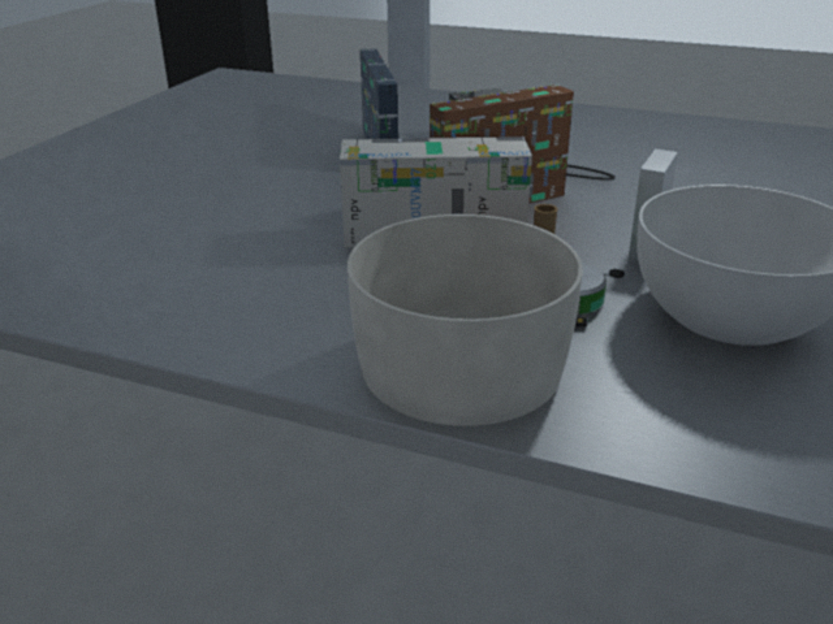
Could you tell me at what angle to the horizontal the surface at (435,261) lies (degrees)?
86
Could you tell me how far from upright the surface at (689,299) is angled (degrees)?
15
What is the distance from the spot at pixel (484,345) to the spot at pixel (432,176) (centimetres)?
41
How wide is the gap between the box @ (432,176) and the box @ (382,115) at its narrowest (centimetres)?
20
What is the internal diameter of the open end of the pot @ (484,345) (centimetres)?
23
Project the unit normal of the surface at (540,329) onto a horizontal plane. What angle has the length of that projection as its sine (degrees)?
89
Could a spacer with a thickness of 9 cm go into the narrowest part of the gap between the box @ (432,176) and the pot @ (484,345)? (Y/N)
Y
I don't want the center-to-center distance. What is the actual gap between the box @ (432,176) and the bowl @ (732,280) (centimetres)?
17
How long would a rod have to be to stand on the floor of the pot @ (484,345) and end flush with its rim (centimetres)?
12
